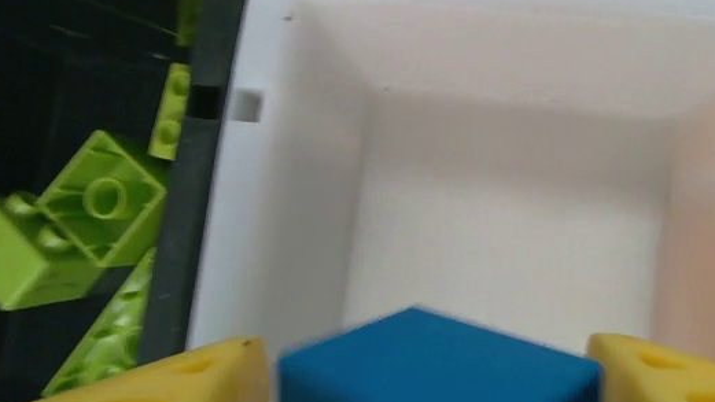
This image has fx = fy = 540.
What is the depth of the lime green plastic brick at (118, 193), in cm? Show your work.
Actual size ≈ 3.4 cm
Edge pixels: (77, 244), (149, 157)
Size in pixels = sqrt((149 - 77)^2 + (244 - 157)^2) = 113 px
Depth = focal length * actual size / size in pixels = 540 * 3.4 / 113 = 16.2 cm
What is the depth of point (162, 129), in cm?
17.2
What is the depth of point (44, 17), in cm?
15.1
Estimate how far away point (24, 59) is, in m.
0.185
